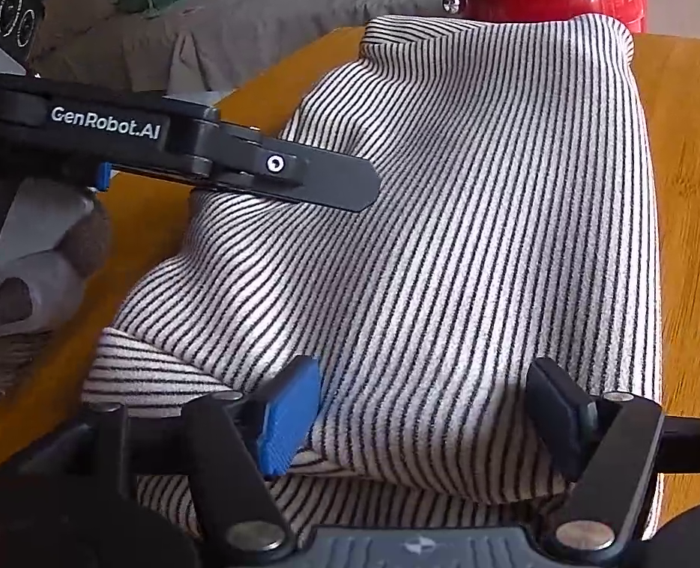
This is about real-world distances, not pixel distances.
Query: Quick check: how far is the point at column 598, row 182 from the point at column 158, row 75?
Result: 163.7 cm.
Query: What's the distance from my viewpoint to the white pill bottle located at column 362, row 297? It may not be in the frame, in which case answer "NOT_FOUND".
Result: NOT_FOUND
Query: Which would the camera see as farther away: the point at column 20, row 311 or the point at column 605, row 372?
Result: The point at column 20, row 311.
